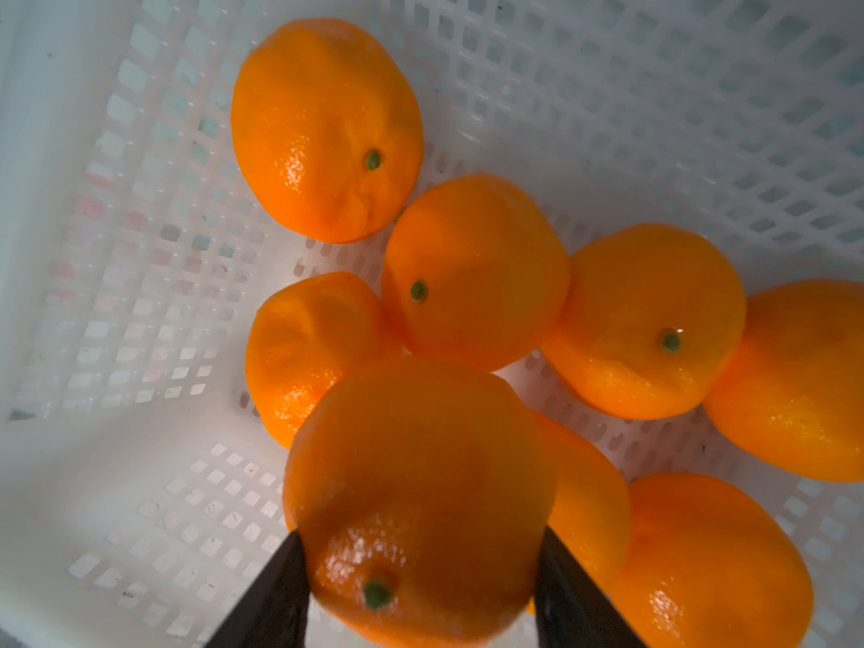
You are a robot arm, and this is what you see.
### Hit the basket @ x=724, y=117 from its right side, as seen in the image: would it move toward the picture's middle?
yes

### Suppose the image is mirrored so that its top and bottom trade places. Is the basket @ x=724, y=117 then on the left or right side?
right

